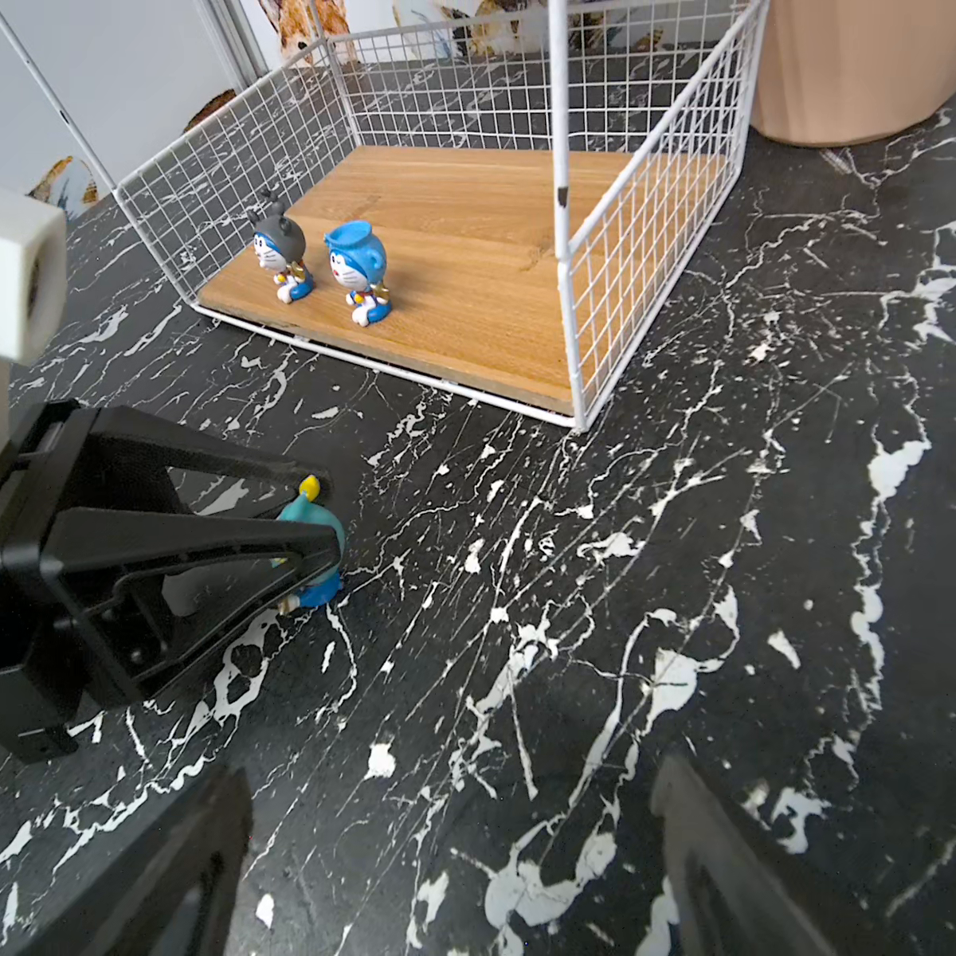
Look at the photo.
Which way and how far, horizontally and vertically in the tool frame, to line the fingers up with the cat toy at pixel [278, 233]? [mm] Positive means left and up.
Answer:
(+103, +71)
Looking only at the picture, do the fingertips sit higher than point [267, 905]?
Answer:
yes
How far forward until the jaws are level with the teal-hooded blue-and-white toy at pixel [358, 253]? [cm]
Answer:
22.2
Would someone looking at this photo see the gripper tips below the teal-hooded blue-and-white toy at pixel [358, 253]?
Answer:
yes
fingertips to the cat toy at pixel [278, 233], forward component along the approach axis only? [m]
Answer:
0.265
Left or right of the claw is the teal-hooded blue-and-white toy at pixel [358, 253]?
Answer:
left
